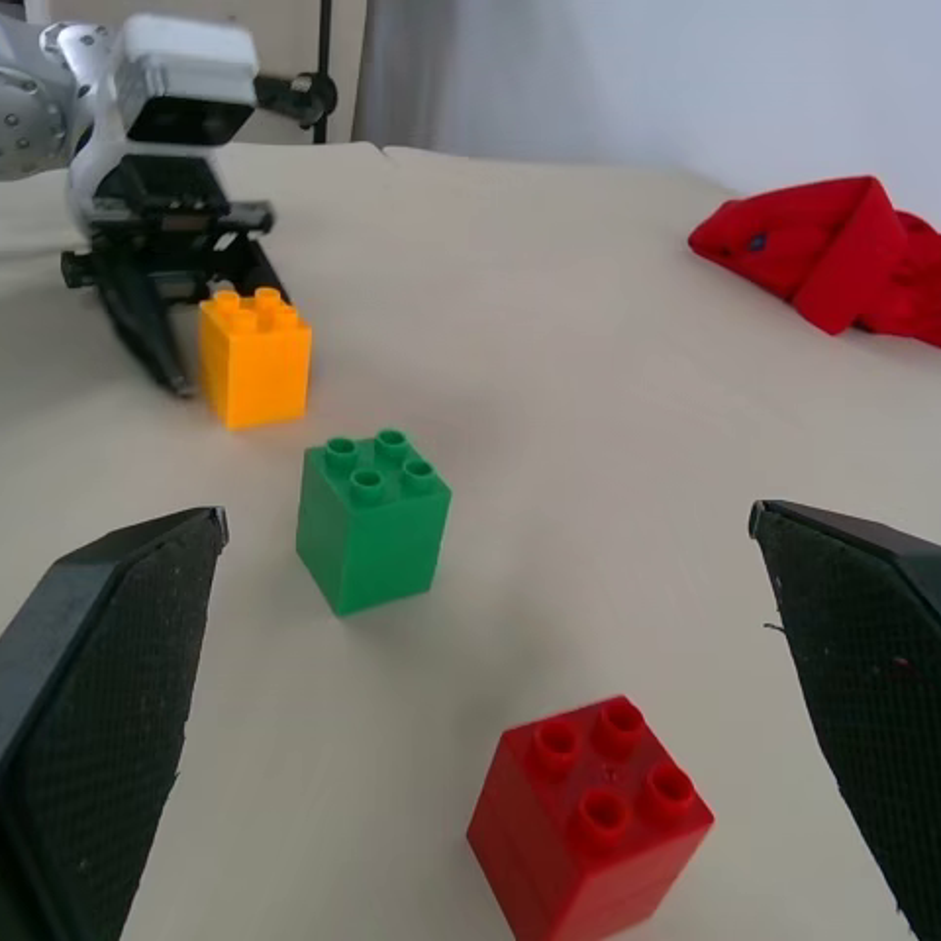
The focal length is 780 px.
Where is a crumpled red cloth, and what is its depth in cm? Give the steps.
Location: (851, 255)
Opposite edges: (815, 326), (891, 201)
Size in the image = sqrt((891 - 815)^2 + (326 - 201)^2) = 146 px
Physical size: about 9.2 cm
Distance from the camera = focal length * physical size / size in the image = 780 * 9.2 / 146 = 49.2 cm
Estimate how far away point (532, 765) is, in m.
0.147
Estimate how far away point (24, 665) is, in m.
0.062
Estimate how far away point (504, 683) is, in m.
0.215
